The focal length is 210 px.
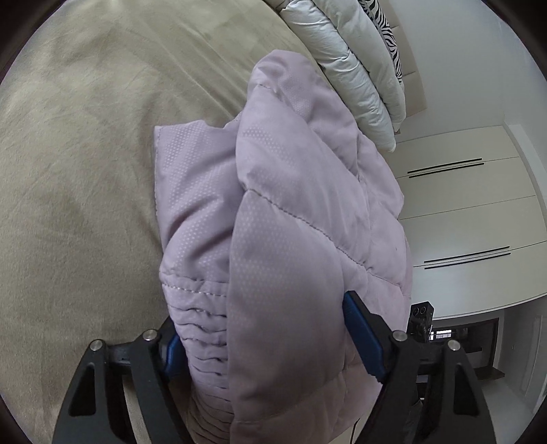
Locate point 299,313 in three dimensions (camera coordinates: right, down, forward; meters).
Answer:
(0.011, 0.032, 0.081)

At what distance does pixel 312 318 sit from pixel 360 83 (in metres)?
0.77

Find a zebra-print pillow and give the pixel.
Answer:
(386, 30)

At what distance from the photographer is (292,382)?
7.7 centimetres

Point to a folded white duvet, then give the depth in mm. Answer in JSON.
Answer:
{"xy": [348, 68], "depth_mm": 485}

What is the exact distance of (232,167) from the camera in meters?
0.08

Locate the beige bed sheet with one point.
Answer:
[85, 170]

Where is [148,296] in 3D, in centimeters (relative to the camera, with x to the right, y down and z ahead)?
(-5.9, 2.8, 8.3)

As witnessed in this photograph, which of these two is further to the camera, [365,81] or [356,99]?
[356,99]

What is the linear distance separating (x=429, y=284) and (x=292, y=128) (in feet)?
6.66

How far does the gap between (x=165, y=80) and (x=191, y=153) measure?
7.7cm

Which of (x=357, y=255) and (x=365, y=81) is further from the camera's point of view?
(x=365, y=81)

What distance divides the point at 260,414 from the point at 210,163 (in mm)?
114

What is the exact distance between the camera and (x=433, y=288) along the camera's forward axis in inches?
56.90

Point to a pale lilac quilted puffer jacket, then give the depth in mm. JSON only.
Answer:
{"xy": [280, 218], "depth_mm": 78}

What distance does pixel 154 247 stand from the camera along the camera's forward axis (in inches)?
3.53

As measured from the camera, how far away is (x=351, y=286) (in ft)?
0.38

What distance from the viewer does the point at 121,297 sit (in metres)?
0.07

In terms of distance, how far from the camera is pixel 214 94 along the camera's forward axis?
0.446 feet

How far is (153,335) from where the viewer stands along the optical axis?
66 millimetres
